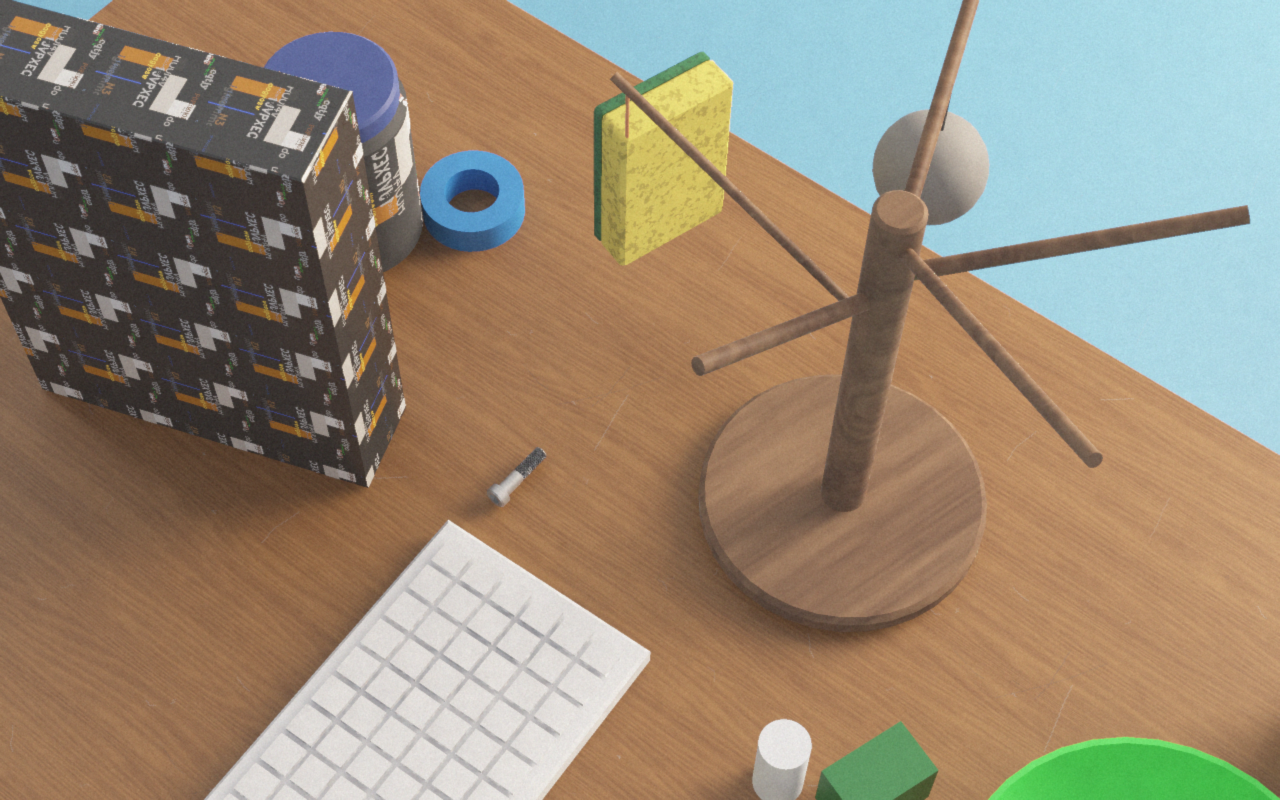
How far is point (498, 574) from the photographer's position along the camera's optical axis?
1.002 m

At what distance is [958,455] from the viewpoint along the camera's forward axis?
104.7cm

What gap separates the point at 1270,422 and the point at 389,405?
107.2 cm

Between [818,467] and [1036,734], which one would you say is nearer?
[1036,734]

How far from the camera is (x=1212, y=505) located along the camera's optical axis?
104.8 centimetres

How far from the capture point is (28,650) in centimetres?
99.4

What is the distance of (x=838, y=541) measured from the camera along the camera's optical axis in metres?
1.018

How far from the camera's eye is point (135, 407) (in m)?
1.058

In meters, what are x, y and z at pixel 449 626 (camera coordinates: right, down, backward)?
(-0.096, 0.115, -0.986)

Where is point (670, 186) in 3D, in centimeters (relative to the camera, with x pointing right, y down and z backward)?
(1.5, -10.6, -97.0)

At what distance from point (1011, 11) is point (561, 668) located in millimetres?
1335

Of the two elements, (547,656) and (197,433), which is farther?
(197,433)

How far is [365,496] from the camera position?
104.5 centimetres

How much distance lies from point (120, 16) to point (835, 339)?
50.0 centimetres

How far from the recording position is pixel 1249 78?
205.9 cm

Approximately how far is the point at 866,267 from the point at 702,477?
0.220 meters

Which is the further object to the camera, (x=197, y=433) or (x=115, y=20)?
(x=115, y=20)
